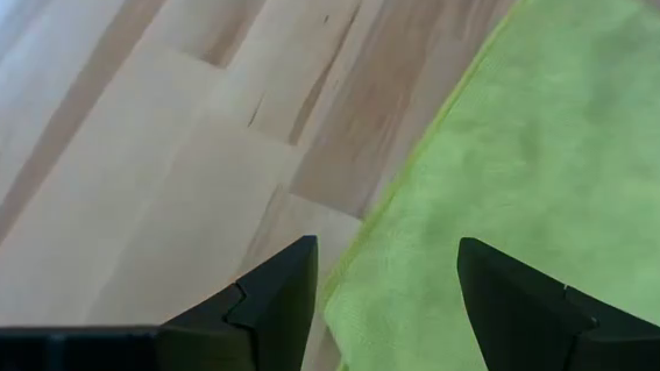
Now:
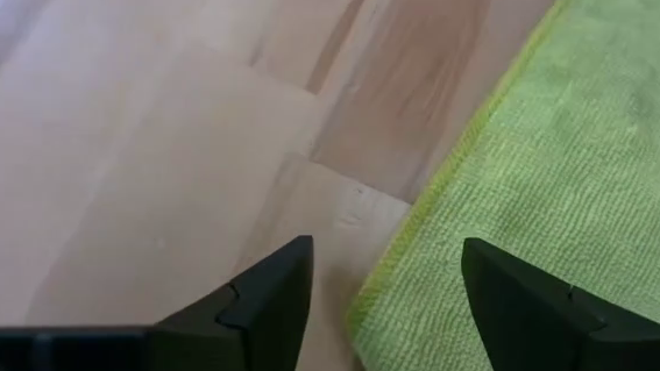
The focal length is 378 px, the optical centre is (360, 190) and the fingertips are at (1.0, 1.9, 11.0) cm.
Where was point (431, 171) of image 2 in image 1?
[377, 196]
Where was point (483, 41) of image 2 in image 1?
[414, 103]
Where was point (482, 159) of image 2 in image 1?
[413, 186]
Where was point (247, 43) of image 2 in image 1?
[244, 111]
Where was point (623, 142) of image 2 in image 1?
[512, 172]
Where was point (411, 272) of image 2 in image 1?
[361, 267]
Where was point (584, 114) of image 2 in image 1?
[485, 153]
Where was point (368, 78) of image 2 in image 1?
[331, 133]
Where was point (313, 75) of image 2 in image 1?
[292, 132]
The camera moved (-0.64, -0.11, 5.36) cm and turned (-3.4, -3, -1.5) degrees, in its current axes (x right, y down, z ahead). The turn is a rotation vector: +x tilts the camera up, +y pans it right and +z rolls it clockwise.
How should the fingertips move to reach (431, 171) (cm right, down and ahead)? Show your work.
Same point in image 1: (377, 196)
Lens distortion: small
With the camera's turn undone = (377, 196) rotated by (3.4, 3, 1.5) degrees = (397, 174)
Shift in x = 397 - 431 = -34 px
Pixels from centre = 397 - 360 = 37 px
Depth = (focal length * move right - pixels from centre * move ahead) / shift = (378 * (-0.64) - 37 * 5.36) / (-34) = (-241.92 - 198.32) / (-34) = -440.24 / (-34) = 12.9 cm
Right of the camera = (x - centre x) * depth / focal length = (431 - 360) * 12.9 / 378 = 2.4 cm
Down from the camera = (y - centre y) * depth / focal length = (171 - 190) * 12.9 / 378 = -0.6 cm
Offset = (right, down, depth) - fingertips = (2.4, -0.6, 12.9) - (1.0, 1.9, 11.0) = (1.4, -2.5, 1.9) cm
Between the fingers? no
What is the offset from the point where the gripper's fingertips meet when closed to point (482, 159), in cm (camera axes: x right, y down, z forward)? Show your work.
Same point in image 1: (413, 186)
Lens distortion: small
With the camera's turn undone = (413, 186) rotated by (3.4, 3, 1.5) degrees = (434, 165)
Shift in x = 434 - 482 = -48 px
Pixels from centre = 434 - 360 = 74 px
Depth = (focal length * move right - pixels from centre * move ahead) / shift = (378 * (-0.64) - 74 * 5.36) / (-48) = (-241.92 - 396.64) / (-48) = -638.56 / (-48) = 13.3 cm
Right of the camera = (x - centre x) * depth / focal length = (482 - 360) * 13.3 / 378 = 4.3 cm
Down from the camera = (y - centre y) * depth / focal length = (159 - 190) * 13.3 / 378 = -1.1 cm
Offset = (right, down, depth) - fingertips = (4.3, -1.1, 13.3) - (1.0, 1.9, 11.0) = (3.3, -3.0, 2.3) cm
Between the fingers? no
